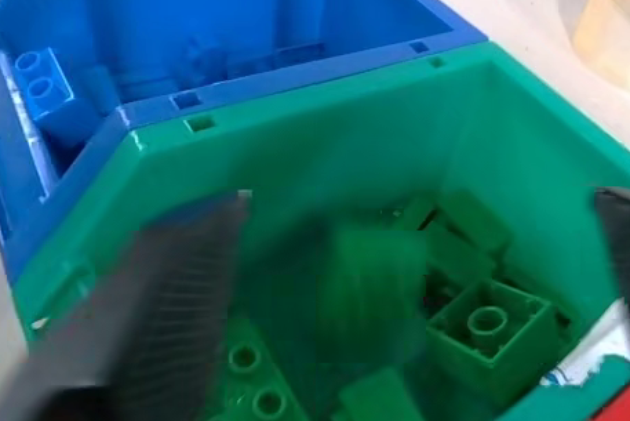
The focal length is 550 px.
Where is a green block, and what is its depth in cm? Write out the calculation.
Position in the image: (494, 337)
Edges: (458, 378), (535, 297)
Span in the image = sqrt((535 - 458)**2 + (378 - 297)**2) = 112 px
True span ~ 3.8 cm
Depth = focal length * true span / span in the image = 550 * 3.8 / 112 = 18.7 cm
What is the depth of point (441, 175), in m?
0.237
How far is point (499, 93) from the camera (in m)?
0.213
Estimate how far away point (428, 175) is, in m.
0.232
